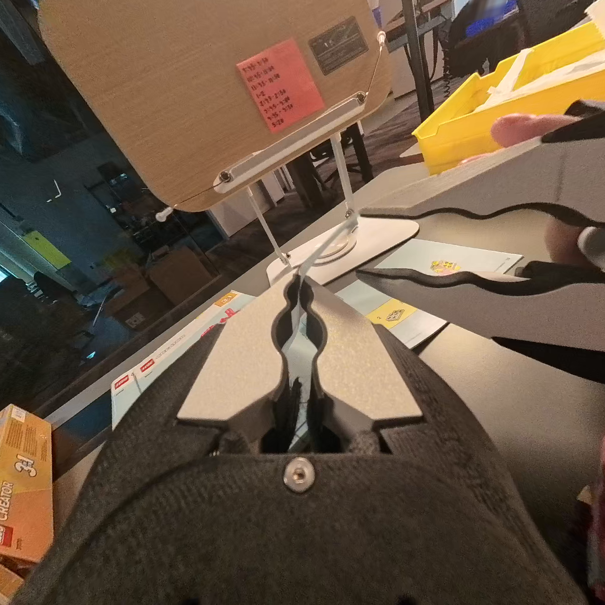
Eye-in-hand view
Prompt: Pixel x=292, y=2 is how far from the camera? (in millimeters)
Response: 289

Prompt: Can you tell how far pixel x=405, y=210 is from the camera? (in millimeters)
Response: 104

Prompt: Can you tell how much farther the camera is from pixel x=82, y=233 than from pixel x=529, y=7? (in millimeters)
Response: 2775

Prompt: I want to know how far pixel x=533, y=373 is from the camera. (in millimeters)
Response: 156

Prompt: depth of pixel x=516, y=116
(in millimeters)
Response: 98

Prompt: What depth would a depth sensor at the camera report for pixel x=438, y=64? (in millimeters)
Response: 3944

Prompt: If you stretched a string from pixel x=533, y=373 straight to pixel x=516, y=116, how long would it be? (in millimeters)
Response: 143

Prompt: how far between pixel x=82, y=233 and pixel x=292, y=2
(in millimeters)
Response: 5223

